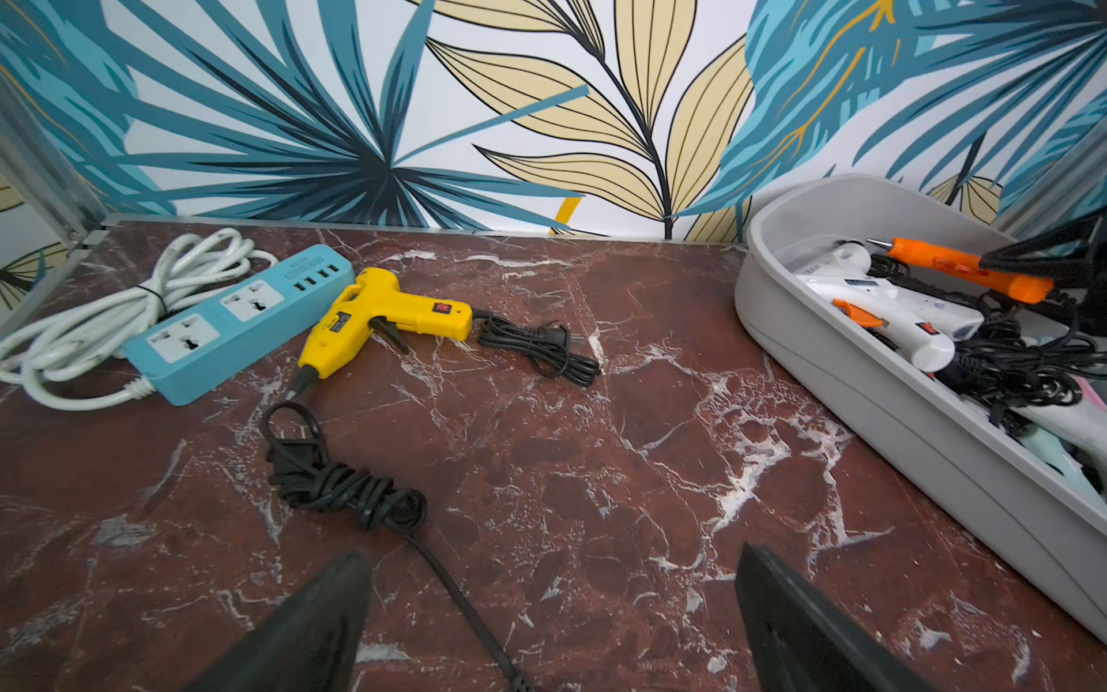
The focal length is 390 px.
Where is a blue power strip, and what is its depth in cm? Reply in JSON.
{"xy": [209, 342], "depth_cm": 28.4}
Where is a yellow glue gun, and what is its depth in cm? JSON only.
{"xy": [371, 306], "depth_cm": 33.3}
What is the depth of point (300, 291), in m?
0.325
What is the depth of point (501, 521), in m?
0.267
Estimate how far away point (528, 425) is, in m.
0.314
